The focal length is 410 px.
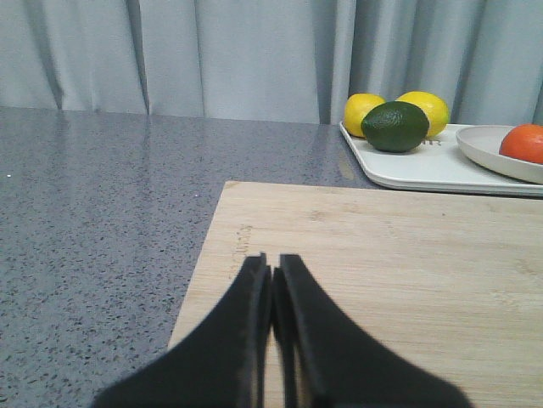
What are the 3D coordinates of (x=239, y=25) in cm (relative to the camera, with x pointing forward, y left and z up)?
(63.6, 5.0, 24.3)

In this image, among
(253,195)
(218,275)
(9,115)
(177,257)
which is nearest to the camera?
(218,275)

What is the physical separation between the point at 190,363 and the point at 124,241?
26.1cm

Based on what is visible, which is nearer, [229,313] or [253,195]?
[229,313]

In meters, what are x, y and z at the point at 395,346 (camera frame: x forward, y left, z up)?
(0.204, -0.060, -0.078)

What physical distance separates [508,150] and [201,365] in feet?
1.61

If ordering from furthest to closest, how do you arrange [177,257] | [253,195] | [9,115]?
1. [9,115]
2. [253,195]
3. [177,257]

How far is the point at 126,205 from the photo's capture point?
0.37 metres

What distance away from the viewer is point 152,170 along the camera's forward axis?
1.485 feet

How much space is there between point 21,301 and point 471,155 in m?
0.47

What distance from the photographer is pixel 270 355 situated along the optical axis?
0.625 feet

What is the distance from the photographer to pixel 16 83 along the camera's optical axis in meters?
0.66

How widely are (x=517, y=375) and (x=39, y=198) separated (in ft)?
1.23

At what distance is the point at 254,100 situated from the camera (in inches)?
26.81

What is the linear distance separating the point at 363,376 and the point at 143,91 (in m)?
0.68

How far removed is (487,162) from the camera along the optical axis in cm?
47.8

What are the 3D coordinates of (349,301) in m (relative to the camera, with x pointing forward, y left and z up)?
(0.233, -0.043, -0.065)

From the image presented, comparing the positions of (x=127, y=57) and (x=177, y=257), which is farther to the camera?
(x=127, y=57)

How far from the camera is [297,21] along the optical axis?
2.084 ft

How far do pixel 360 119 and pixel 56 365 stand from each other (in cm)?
47.8

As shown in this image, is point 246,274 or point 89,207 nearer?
point 246,274

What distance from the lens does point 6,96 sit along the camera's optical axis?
0.67 metres

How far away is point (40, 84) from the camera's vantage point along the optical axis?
0.66m
